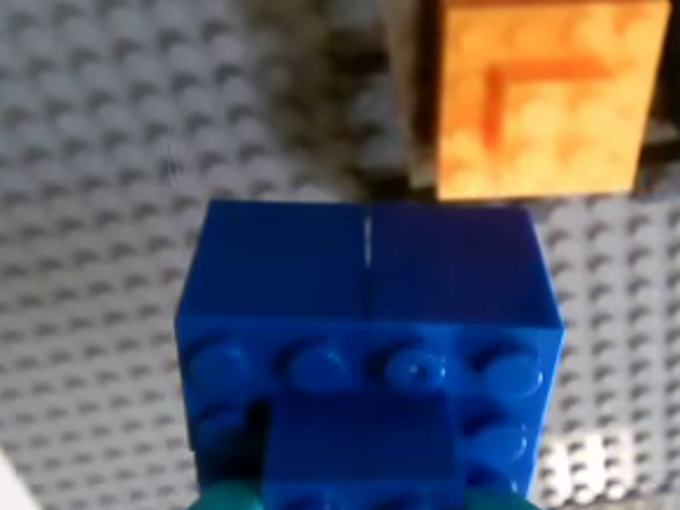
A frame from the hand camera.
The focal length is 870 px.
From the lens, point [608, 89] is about 13.5 cm away.
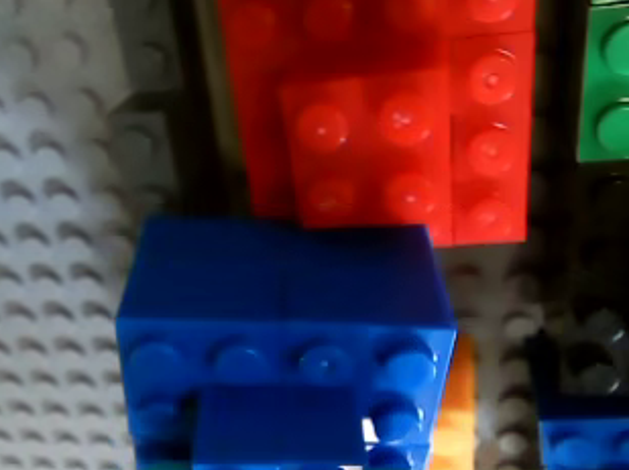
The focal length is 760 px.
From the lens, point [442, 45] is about 8.2 cm away.
